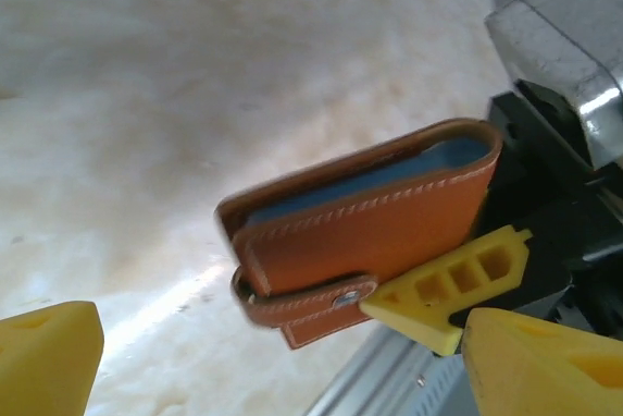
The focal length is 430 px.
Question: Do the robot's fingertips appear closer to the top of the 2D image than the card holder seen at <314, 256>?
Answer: no

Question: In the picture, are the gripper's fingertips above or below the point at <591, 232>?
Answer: below

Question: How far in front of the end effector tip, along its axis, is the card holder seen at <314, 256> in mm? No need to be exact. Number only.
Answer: 31

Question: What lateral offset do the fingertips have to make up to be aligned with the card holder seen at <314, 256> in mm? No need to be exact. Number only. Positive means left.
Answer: -9

